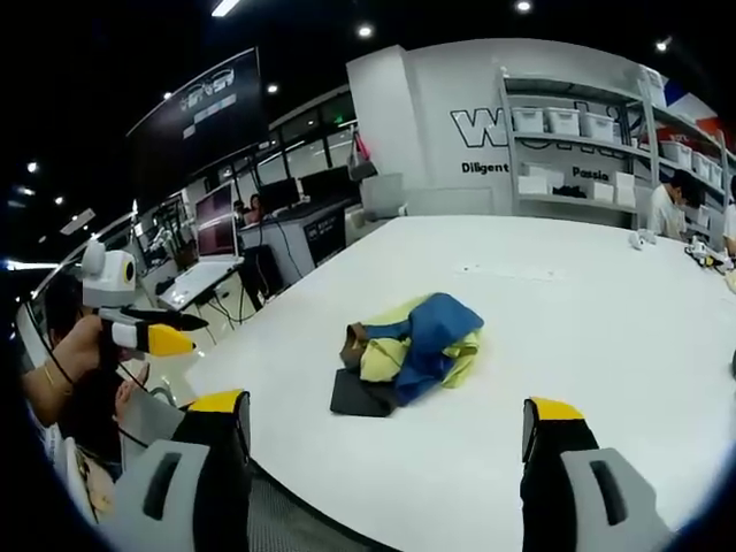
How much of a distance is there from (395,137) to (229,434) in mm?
2801

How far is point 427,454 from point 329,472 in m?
0.12

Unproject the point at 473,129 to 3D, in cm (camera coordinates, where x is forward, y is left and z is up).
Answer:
(208.0, -98.7, 171.1)

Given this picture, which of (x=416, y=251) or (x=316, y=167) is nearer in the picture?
(x=416, y=251)

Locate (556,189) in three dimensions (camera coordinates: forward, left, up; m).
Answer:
(1.635, -1.565, 0.886)

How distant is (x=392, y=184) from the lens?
7.555 ft

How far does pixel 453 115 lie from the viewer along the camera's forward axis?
208.2 centimetres

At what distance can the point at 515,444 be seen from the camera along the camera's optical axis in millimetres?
205

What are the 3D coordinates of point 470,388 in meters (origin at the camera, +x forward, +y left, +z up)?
(0.298, -0.122, -0.138)

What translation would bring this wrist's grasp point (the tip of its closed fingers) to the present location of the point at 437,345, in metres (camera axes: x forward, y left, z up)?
(0.144, -0.054, -0.012)

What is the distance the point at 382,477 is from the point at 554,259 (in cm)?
67.1

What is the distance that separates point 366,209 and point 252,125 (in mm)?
2083

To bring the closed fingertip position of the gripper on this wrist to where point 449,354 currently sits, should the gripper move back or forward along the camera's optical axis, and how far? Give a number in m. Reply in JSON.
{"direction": "forward", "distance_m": 0.150}

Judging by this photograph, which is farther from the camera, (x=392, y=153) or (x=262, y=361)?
(x=392, y=153)

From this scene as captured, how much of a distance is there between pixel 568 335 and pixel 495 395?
0.19 m

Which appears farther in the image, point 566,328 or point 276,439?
point 566,328

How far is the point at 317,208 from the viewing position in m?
2.39

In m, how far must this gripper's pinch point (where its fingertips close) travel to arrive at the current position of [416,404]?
0.20

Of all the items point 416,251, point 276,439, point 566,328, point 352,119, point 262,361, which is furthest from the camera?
point 352,119

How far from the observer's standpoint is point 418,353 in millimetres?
281

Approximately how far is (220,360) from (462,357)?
49.5 cm

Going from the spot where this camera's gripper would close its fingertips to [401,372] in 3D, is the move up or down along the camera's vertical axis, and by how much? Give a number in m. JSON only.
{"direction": "down", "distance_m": 0.049}

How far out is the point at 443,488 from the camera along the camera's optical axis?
0.18 m

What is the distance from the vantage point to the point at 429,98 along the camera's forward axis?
2.07 m

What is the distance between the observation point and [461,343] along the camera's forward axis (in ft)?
0.91

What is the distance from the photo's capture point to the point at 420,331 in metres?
0.29

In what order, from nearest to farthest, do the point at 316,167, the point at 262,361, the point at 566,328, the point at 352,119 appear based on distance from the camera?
the point at 566,328
the point at 262,361
the point at 352,119
the point at 316,167
